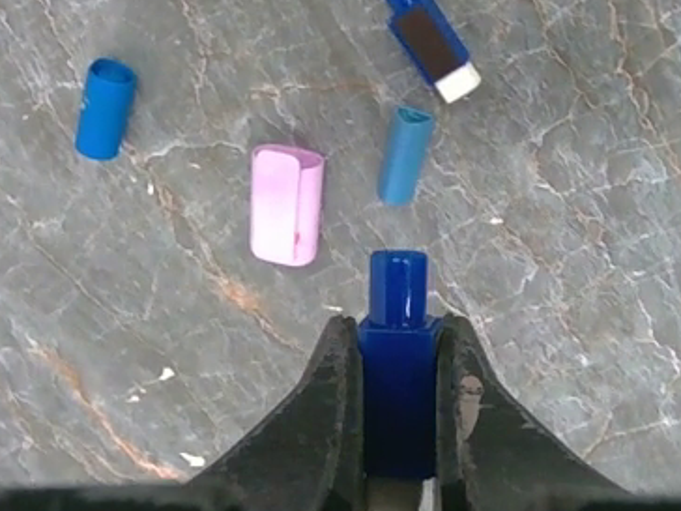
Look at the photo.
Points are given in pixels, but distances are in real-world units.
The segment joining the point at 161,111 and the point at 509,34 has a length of one hundred twenty-one millimetres.
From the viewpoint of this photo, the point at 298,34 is two hundred fifty-two millimetres away.
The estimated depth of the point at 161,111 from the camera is two hundred eighty millimetres.
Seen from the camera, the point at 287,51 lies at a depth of two hundred fifty-six millimetres.
